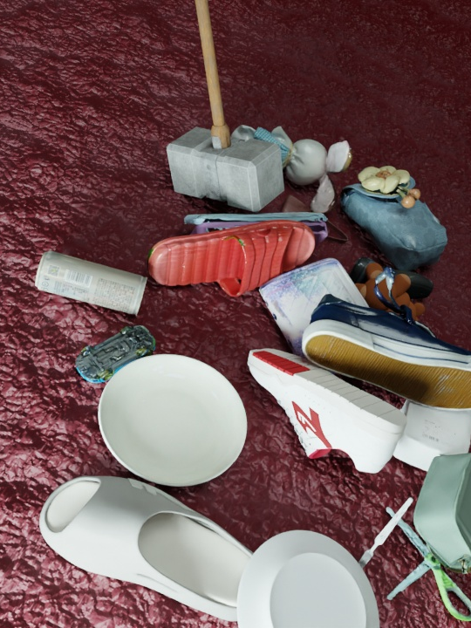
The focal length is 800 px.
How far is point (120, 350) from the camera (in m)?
1.00
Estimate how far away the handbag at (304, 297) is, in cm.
115.8
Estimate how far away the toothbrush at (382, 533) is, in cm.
91.6
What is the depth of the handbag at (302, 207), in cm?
130.0
